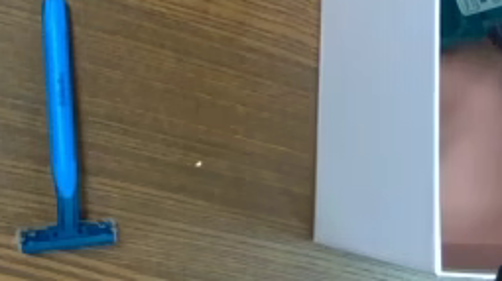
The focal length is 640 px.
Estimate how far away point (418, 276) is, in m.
0.332
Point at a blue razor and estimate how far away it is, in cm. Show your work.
Location: (75, 234)
Edge pixels: (67, 8), (67, 248)
Apparent size = 248 - 8 = 240 px
Real size ≈ 10.7 cm
Distance = focal length * real size / apparent size = 640 * 10.7 / 240 = 28.5 cm
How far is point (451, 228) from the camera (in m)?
0.341
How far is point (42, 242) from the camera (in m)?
0.273
